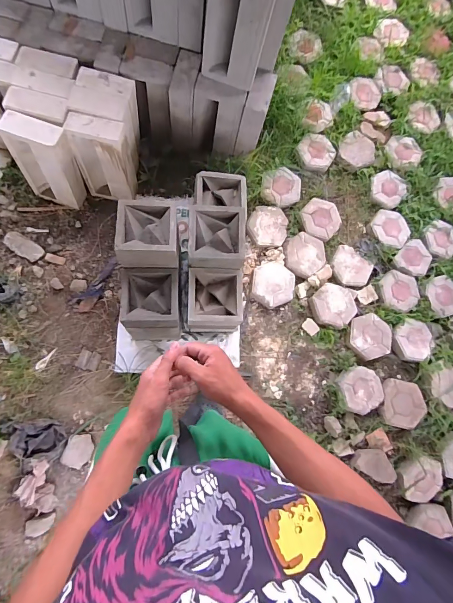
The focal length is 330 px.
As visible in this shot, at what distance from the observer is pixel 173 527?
12.52 inches

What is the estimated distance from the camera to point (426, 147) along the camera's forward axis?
1.67 meters

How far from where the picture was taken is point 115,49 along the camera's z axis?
1225 millimetres

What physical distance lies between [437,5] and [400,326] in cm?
171.9

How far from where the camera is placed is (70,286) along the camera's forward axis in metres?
1.41

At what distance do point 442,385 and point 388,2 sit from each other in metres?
1.98

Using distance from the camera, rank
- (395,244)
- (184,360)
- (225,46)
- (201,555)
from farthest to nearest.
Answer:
(395,244) > (225,46) > (184,360) > (201,555)

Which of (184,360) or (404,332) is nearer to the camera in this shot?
(184,360)

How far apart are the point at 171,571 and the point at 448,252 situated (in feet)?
5.93

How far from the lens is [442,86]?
1707 mm

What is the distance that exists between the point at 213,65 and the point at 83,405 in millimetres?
1393

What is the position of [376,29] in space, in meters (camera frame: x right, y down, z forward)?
(0.786, -1.423, 1.727)

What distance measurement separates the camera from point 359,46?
1.69 metres

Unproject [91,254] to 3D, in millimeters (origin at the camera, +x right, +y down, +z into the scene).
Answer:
(-593, -206, 1452)

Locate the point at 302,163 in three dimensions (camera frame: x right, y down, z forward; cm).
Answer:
(36.9, -66.9, 160.4)

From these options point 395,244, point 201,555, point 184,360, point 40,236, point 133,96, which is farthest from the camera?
point 395,244

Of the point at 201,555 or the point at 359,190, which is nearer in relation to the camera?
the point at 201,555

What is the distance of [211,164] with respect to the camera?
1.53m

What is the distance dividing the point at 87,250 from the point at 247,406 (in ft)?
4.08

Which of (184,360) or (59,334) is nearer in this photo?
(184,360)

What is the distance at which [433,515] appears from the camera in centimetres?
142.8

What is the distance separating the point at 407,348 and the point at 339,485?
50.59 inches

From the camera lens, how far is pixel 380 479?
1381 millimetres
